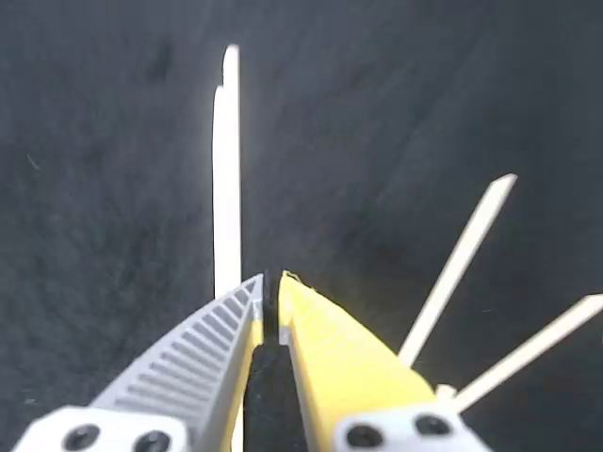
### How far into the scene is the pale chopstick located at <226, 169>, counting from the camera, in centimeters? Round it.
Roughly 19 cm

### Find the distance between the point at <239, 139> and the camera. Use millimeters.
Roughly 189 mm

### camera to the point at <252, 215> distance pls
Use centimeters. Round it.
Roughly 19 cm

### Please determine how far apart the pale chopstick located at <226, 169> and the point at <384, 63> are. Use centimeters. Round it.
Roughly 9 cm

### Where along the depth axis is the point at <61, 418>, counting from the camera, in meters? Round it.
Roughly 0.07 m

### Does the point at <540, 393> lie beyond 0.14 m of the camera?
Yep

